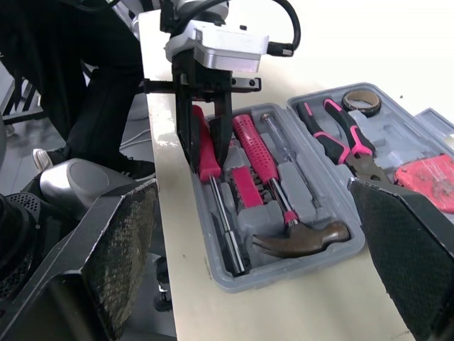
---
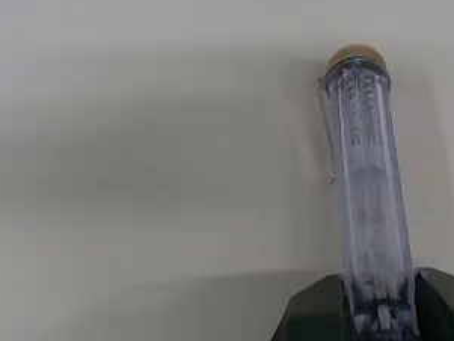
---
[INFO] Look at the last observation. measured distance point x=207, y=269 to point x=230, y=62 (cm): 4.4
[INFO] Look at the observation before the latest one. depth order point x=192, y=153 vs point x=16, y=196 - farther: point x=16, y=196
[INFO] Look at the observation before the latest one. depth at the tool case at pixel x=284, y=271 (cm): 20.0
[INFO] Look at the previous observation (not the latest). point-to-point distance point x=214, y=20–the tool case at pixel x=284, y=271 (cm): 20.4
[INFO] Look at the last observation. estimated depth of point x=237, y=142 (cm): 11.6
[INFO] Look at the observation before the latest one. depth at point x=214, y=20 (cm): 22.5
